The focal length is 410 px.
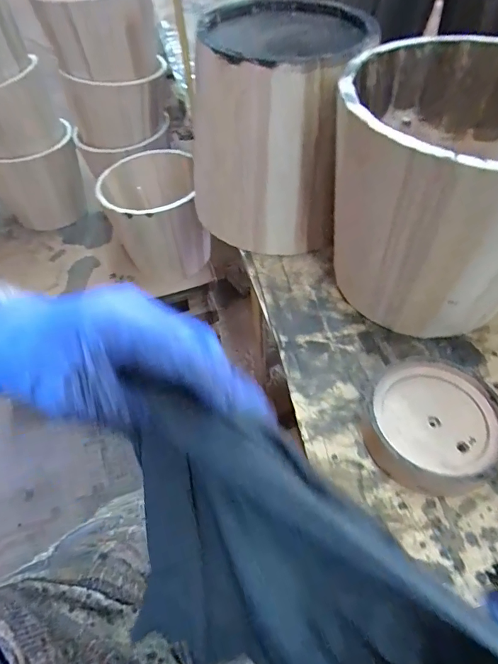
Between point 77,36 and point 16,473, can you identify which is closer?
point 77,36

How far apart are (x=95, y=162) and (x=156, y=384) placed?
0.861 m

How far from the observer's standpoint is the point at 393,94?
38.3cm

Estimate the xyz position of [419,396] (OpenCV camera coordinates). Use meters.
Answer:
(0.146, 0.055, 0.351)

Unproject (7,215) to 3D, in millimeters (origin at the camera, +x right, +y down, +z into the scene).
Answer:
(-632, -306, 1063)

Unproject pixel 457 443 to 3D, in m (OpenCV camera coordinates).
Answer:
(0.166, 0.089, 0.328)

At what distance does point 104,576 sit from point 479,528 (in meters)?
0.341

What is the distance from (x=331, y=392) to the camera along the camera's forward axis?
0.376 metres

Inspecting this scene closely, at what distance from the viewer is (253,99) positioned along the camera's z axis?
0.368 m

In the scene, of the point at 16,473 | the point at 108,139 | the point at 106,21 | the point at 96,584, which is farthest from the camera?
the point at 16,473

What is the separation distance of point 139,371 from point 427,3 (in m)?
0.597

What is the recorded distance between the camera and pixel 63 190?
975 mm

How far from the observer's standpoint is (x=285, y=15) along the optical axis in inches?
16.87

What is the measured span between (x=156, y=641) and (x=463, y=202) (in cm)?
44.6

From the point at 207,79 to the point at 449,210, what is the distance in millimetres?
257

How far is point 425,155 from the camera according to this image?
0.260 metres

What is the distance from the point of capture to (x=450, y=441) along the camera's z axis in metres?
0.329

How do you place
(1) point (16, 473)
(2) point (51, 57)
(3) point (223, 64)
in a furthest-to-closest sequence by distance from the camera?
(1) point (16, 473), (2) point (51, 57), (3) point (223, 64)

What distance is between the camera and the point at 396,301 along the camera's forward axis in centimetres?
37.8

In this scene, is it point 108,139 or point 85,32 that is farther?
point 108,139

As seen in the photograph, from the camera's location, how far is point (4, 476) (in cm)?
104.9

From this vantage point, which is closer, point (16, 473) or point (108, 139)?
point (108, 139)

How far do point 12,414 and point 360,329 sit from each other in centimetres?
107.6
